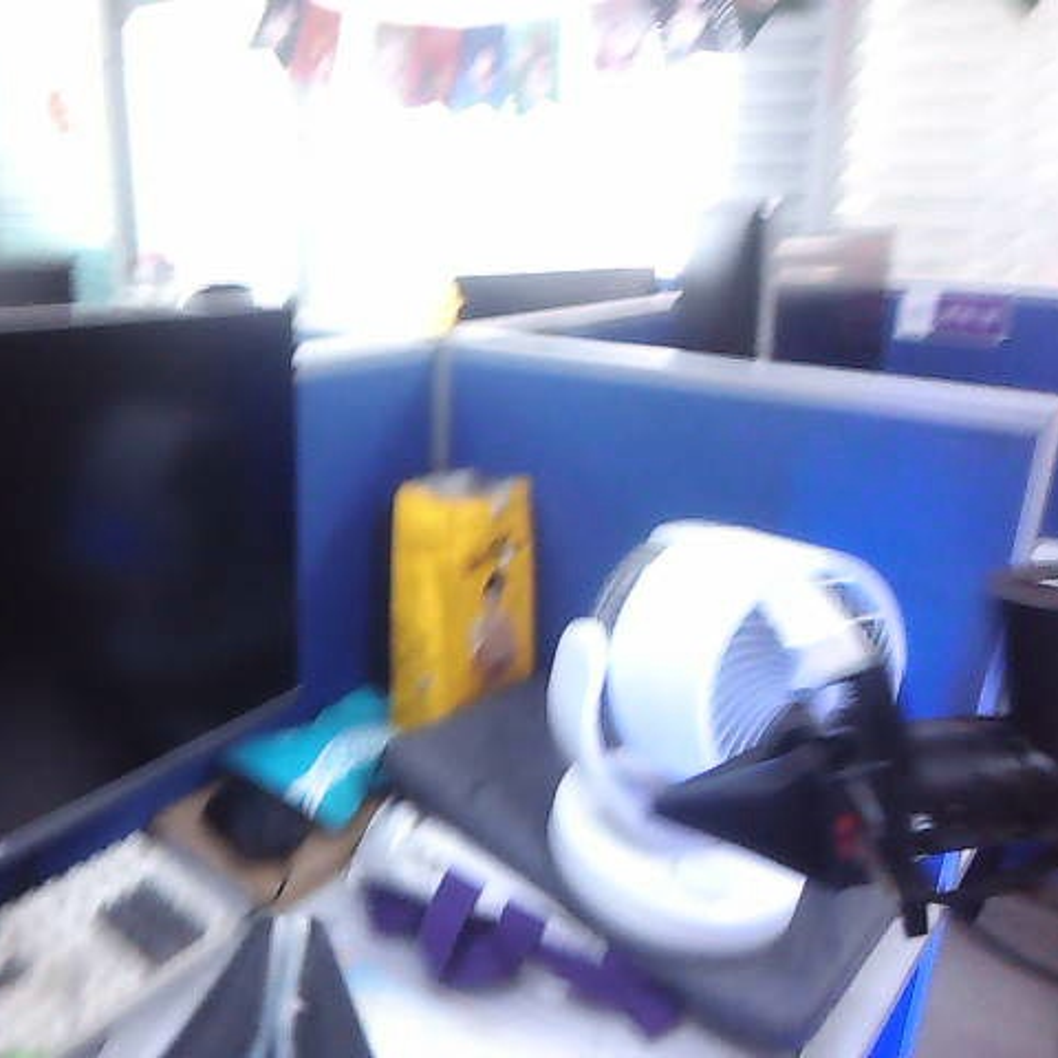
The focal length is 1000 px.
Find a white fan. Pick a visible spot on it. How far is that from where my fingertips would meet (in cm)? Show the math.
Where the fingertips would meet: at (289, 932), depth: about 9.5 cm
White fan: at (724, 629), depth: about 68.0 cm
Ahead = object depth - fingertip depth = 68.0 - 9.5 = 58.5 cm
Right of the fingertips: about 23.8 cm
Down from the fingertips: about 2.8 cm
Total distance = sqrt(ahead^2 + right^2 + down^2) = sqrt(58.5^2 + 23.8^2 + 2.8^2) = 63.2 cm
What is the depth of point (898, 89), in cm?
202.5
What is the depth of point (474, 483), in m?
1.088
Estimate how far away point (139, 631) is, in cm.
73.1
